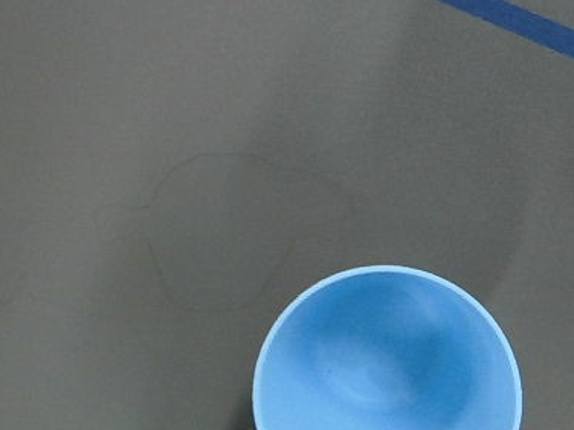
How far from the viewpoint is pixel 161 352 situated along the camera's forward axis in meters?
0.296

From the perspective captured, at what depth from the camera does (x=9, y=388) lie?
30.4 centimetres

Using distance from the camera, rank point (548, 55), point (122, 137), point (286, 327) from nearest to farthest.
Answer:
point (286, 327) → point (548, 55) → point (122, 137)

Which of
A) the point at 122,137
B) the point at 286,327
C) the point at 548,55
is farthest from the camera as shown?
the point at 122,137

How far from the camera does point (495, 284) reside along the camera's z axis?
280 millimetres

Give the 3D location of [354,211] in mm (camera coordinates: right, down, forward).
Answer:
(28, -2, 286)

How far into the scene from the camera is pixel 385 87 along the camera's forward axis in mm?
282

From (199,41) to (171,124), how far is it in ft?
0.118

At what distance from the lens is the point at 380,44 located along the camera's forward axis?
0.282 m

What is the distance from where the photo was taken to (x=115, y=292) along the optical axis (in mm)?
298

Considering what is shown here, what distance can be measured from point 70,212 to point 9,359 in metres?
0.069

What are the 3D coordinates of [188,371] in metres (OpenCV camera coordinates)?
(-0.041, 0.065, 0.295)

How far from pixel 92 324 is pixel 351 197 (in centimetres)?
12.2

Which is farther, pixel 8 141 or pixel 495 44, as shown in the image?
pixel 8 141

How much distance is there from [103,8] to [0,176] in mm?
83

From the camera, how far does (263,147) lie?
0.289 meters

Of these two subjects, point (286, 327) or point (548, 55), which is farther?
point (548, 55)

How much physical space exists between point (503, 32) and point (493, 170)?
0.054 m

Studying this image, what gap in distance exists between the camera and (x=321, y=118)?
28.6 centimetres

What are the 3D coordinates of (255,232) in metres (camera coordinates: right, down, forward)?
(-0.013, 0.007, 0.290)

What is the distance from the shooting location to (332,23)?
28.4cm

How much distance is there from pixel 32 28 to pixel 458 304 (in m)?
0.209

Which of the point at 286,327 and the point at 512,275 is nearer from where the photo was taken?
the point at 286,327
